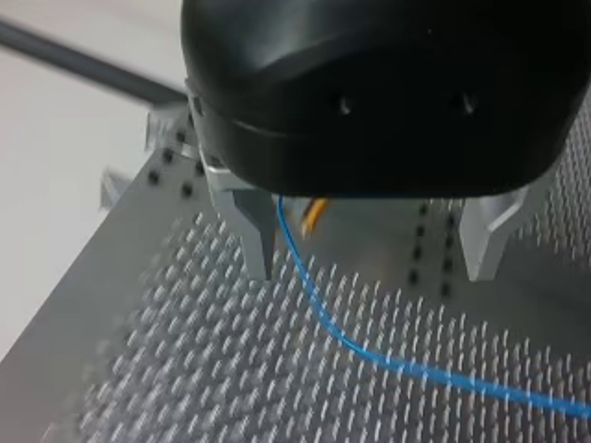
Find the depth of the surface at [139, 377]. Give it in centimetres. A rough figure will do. 37 centimeters
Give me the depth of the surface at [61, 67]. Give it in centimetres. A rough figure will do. 62 centimeters
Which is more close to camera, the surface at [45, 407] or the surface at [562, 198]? the surface at [45, 407]
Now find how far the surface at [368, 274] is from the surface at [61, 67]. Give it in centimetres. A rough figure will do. 40 centimeters
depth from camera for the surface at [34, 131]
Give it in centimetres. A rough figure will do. 52 centimeters
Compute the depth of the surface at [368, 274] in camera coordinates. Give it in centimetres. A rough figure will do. 48 centimeters
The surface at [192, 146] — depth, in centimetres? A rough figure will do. 53 centimeters
